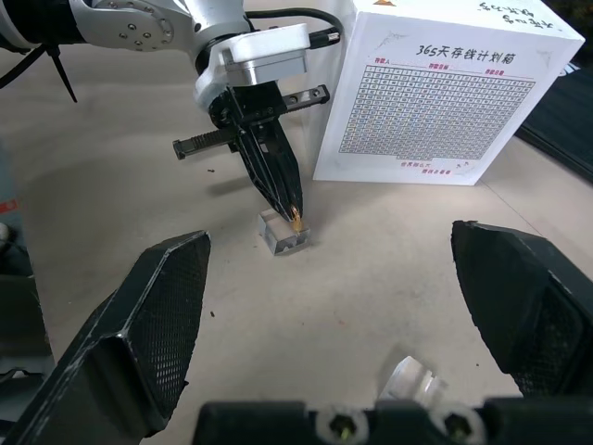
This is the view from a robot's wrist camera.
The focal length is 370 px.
more distant of the spot at (326, 267) / the spot at (455, 230): The spot at (326, 267)
nearer the camera, the spot at (83, 15) or the spot at (485, 209): The spot at (83, 15)
the spot at (65, 143) camera distance: 0.31 meters
